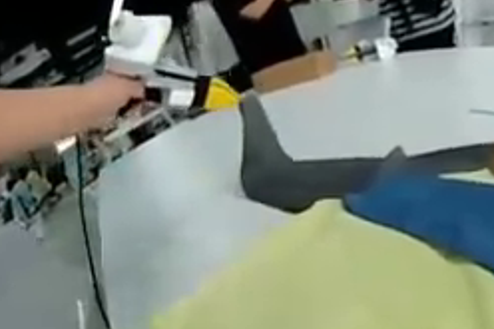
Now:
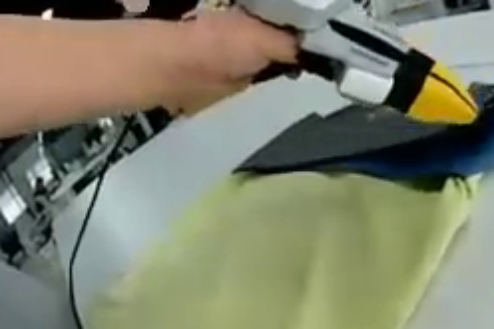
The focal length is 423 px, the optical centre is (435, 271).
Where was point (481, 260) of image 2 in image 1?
out of view
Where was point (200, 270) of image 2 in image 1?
out of view
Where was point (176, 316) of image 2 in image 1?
out of view
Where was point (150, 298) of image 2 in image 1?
out of view
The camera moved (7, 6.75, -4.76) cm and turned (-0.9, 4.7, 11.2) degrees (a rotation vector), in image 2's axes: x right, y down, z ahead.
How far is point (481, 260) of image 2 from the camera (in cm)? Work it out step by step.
In image 1: out of view, so can't triangulate
Depth by eye ≈ 21.2 cm
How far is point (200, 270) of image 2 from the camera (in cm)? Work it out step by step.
In image 1: out of view, so can't triangulate
Depth by eye ≈ 30.1 cm
